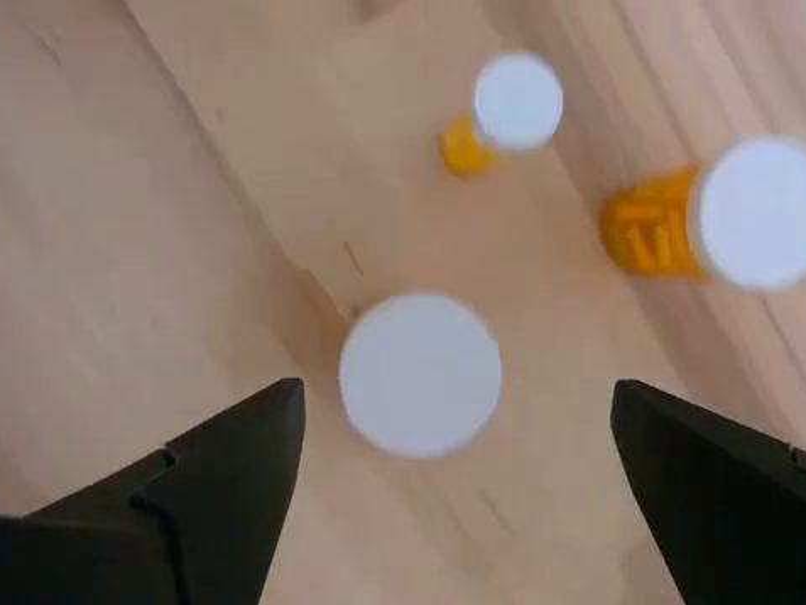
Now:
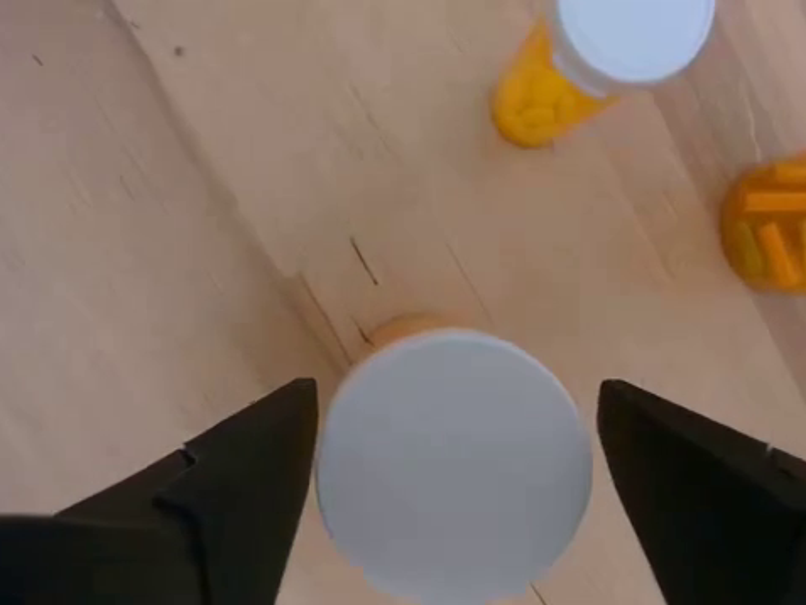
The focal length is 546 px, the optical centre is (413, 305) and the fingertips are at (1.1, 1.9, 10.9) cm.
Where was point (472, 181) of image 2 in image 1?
[429, 201]
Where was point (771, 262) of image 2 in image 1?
[635, 254]
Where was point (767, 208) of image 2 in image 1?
[631, 217]
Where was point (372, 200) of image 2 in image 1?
[359, 214]
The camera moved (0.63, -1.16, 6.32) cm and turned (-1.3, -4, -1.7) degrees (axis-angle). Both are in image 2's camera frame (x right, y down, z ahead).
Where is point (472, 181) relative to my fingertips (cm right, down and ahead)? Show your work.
In image 1: (429, 201)
Lens distortion: small
Without the rotation = (429, 201) rotated by (1.3, 4, 1.7) degrees = (471, 189)
Parallax in y = 189 - 181 = 8 px, too small to triangulate
Depth ≈ 15.3 cm
Right of the camera = (x - centre x) × depth / focal length = (472 - 413) × 15.3 / 546 = 1.7 cm
Down from the camera = (y - centre y) × depth / focal length = (181 - 305) × 15.3 / 546 = -3.5 cm
From the fingertips = (right, down, depth) - fingertips = (1.7, -3.5, 15.3) - (1.1, 1.9, 10.9) = (0.6, -5.4, 4.4) cm
Between the fingers? no
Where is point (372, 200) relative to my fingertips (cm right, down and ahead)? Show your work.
In image 1: (359, 214)
Lens distortion: small
Without the rotation = (359, 214) rotated by (1.3, 4, 1.7) degrees = (400, 201)
Parallax in x = 400 - 372 = 28 px
Pixels from centre = 400 - 413 = -13 px
Depth = (focal length × move right - pixels from centre × move ahead) / parallax = (546 × 0.63 - (-13) × 6.32) / 28 = (343.98 - (-82.16)) / 28 = 426.14 / 28 = 15.2 cm
Right of the camera = (x - centre x) × depth / focal length = (372 - 413) × 15.2 / 546 = -1.1 cm
Down from the camera = (y - centre y) × depth / focal length = (200 - 305) × 15.2 / 546 = -2.9 cm
From the fingertips = (right, down, depth) - fingertips = (-1.1, -2.9, 15.2) - (1.1, 1.9, 10.9) = (-2.2, -4.8, 4.3) cm
Between the fingers? no
